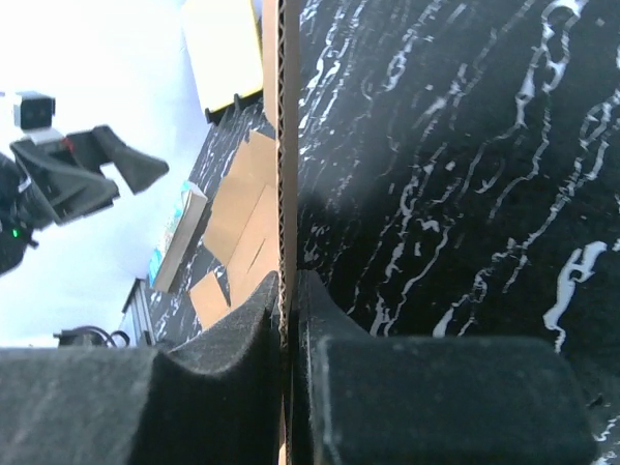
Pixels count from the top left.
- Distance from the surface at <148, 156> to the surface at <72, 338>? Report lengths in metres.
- 0.357 metres.
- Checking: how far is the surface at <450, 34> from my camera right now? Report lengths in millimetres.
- 356 millimetres.
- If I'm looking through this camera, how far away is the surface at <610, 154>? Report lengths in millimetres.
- 219 millimetres.
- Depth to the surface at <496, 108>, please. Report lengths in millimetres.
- 291 millimetres.
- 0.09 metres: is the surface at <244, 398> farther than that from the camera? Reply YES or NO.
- NO.
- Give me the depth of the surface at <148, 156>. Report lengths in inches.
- 20.4 inches.
